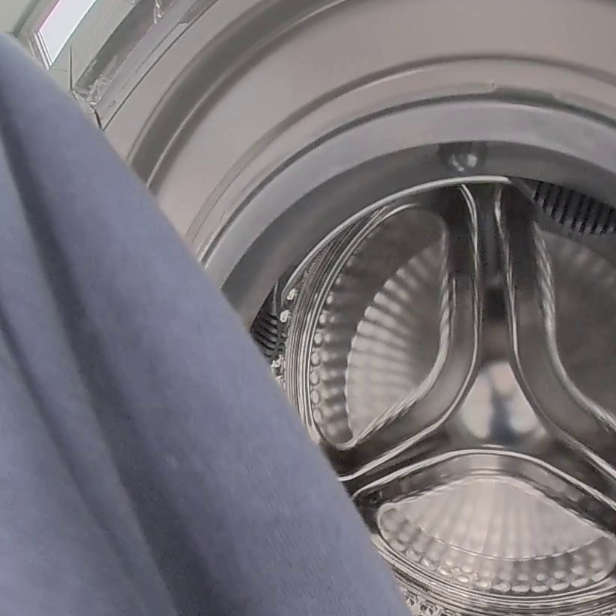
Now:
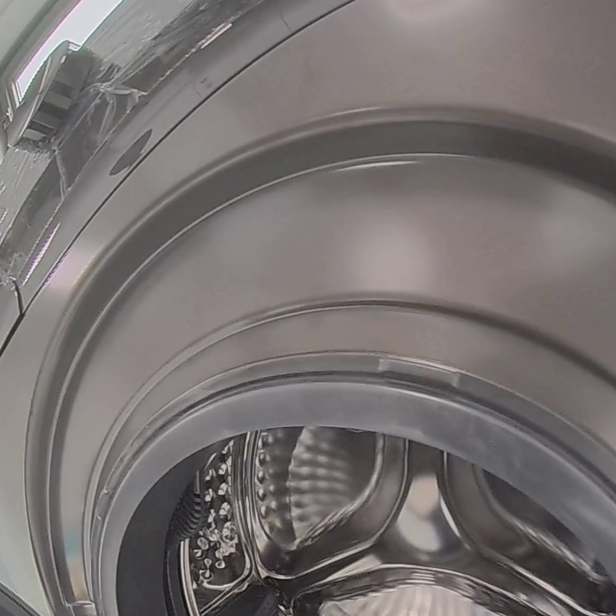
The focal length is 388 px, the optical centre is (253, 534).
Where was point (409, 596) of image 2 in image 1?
[474, 493]
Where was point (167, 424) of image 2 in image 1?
[262, 182]
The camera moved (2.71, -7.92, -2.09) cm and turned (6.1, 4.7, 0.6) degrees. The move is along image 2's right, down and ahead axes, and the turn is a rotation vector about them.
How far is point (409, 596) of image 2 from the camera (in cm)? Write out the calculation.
Match in image 1: (474, 493)
Lens distortion: too large to triangulate
Estimated depth ~ 44.5 cm
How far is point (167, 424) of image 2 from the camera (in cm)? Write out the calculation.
Match in image 1: (262, 182)
Lens distortion: too large to triangulate
Estimated depth ~ 15.4 cm
